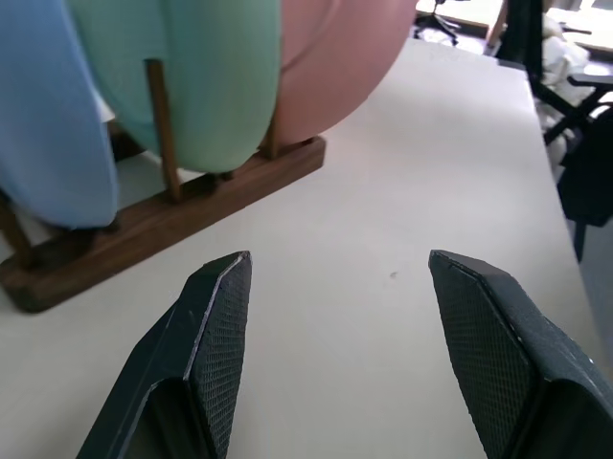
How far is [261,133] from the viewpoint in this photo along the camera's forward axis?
195 mm

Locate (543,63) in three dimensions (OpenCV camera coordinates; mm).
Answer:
(630, -448, 999)

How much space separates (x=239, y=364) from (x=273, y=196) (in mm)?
189

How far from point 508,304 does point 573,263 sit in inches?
9.05

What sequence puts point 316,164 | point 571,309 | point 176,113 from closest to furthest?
point 176,113 < point 571,309 < point 316,164

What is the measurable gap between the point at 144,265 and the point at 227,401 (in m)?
0.15

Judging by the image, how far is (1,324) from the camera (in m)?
0.17

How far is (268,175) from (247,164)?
1.6 centimetres

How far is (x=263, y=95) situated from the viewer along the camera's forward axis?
0.17 metres

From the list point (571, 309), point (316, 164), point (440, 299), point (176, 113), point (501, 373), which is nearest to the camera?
point (501, 373)

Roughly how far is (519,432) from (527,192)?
29.0 cm

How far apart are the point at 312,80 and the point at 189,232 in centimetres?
11.5

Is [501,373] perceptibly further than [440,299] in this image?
No

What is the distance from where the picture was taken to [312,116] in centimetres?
24.4

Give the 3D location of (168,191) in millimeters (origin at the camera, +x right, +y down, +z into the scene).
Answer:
(-80, -23, 217)

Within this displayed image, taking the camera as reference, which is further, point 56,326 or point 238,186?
point 238,186

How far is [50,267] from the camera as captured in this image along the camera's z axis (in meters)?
0.17

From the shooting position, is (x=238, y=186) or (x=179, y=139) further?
(x=238, y=186)

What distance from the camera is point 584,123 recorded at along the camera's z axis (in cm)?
97.5

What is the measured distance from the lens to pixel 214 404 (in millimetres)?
67

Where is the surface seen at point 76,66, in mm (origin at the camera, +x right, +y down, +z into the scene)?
(-66, -47, 107)

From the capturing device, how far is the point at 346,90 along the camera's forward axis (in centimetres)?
23.2

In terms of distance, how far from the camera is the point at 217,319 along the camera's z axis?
7.2 cm
